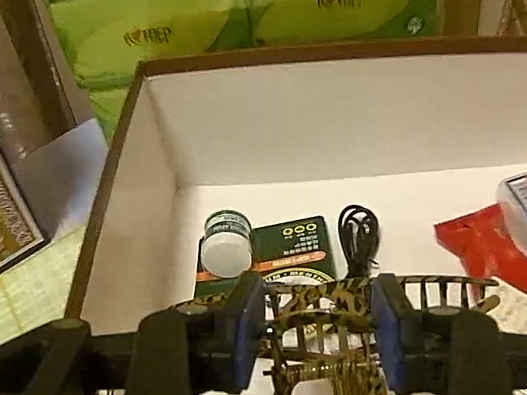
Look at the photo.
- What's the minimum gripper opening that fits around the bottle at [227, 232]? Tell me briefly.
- It's about 3.2 centimeters across.
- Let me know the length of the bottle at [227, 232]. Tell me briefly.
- Roughly 4.5 centimeters at its longest.
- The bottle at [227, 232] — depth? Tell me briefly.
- Maybe 35.9 centimeters.
